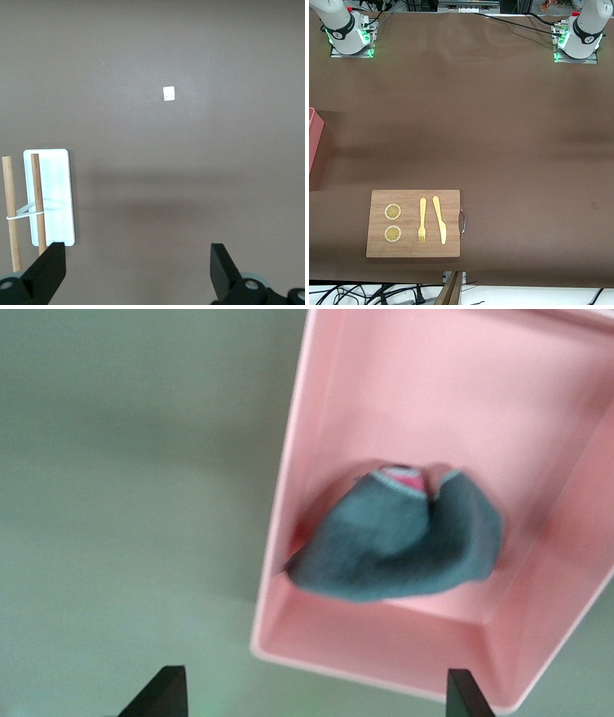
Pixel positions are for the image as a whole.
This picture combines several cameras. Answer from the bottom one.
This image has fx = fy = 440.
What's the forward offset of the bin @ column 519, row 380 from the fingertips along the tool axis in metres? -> 0.196
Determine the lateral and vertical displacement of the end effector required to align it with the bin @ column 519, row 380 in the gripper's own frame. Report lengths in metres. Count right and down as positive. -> [+0.144, -0.146]
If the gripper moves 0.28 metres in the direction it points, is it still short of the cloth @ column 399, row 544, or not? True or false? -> false
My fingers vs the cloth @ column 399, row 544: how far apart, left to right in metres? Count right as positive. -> +0.055
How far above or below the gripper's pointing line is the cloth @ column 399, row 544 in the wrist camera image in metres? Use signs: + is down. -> -0.012
